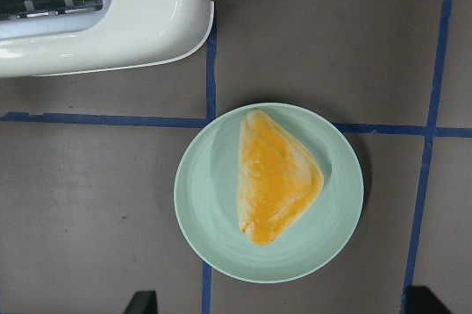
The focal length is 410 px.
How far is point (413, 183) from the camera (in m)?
0.45
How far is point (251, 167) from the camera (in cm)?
39.7
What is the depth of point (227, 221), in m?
0.45
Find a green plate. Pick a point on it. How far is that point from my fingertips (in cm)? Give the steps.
Where the fingertips would meet: pixel (279, 299), depth ≈ 16.0 cm
Green plate: pixel (208, 167), depth ≈ 43.4 cm
Ahead = object depth - fingertip depth = 43.4 - 16.0 = 27.4 cm
Right of the fingertips ≈ -5.7 cm
Down from the fingertips ≈ -3.8 cm
Distance = sqrt(ahead^2 + right^2 + down^2) = sqrt(27.4^2 + (-5.7)^2 + (-3.8)^2) = 28.2 cm
